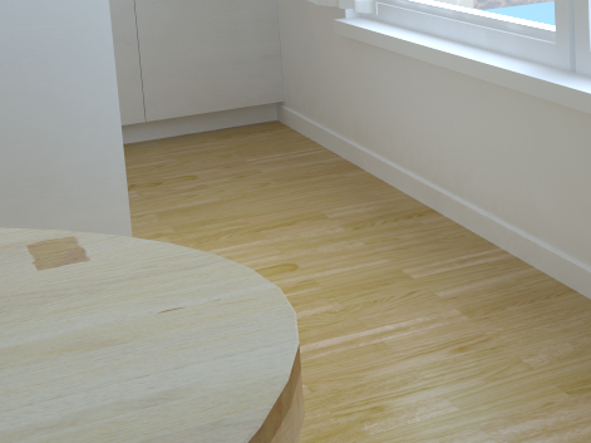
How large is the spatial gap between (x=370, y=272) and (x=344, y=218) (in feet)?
1.58

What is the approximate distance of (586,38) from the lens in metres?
2.68

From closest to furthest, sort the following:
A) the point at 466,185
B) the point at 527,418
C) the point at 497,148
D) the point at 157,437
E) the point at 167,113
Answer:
the point at 157,437
the point at 527,418
the point at 497,148
the point at 466,185
the point at 167,113

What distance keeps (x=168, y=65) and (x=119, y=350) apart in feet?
12.2

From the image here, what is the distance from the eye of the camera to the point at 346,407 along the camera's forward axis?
93.6 inches

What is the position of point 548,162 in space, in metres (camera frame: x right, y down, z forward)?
(0.66, -0.15, 2.85)

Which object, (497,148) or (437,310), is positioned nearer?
(437,310)

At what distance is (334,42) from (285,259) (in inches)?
46.6

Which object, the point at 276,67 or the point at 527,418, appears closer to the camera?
the point at 527,418

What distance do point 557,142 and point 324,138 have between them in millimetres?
1687

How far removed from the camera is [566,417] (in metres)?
2.25

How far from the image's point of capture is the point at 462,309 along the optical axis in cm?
279

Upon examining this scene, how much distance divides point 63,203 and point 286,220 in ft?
3.23

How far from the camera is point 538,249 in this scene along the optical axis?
117 inches

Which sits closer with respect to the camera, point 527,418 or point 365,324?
point 527,418

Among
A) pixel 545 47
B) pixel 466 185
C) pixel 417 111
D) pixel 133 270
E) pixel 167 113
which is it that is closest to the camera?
pixel 133 270

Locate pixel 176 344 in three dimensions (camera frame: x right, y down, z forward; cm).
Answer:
(-10, 10, 96)

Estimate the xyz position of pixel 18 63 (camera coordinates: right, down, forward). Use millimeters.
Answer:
(-638, -366, 2607)

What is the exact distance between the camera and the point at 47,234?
1265 millimetres

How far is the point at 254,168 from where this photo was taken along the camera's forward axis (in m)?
4.18

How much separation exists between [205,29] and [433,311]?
218cm

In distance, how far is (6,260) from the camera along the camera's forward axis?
1.19 metres

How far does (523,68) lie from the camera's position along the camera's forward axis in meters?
2.86
